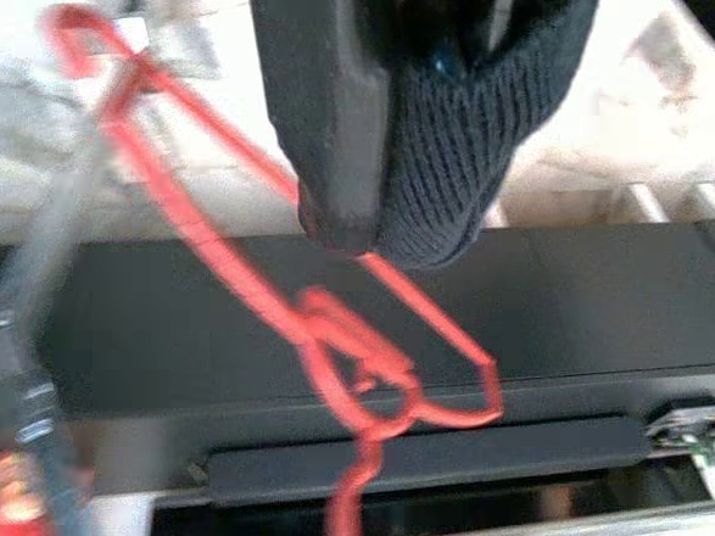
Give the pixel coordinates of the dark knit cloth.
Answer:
(463,113)

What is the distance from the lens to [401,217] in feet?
0.230

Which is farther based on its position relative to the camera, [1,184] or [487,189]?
[1,184]

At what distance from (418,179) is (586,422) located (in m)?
0.981

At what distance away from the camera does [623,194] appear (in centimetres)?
100.4

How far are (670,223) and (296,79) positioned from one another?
3.894 feet

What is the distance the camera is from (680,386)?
32.62 inches

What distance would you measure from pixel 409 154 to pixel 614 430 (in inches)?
39.54

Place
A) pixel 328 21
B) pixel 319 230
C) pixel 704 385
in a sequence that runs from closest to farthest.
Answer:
1. pixel 328 21
2. pixel 319 230
3. pixel 704 385

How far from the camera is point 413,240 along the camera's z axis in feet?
0.242

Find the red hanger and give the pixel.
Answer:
(342, 345)

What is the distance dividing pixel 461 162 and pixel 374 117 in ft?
0.039

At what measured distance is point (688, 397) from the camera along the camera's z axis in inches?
33.43

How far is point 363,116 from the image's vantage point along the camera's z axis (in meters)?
0.058

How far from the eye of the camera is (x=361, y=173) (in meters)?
0.064

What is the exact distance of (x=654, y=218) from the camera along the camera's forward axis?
0.988 m

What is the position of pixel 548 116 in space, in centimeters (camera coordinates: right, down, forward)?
(2.4, -1.9, 6.1)

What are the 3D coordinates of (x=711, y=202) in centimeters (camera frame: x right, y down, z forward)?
(72.8, -13.4, 100.0)

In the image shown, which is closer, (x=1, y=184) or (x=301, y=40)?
(x=301, y=40)
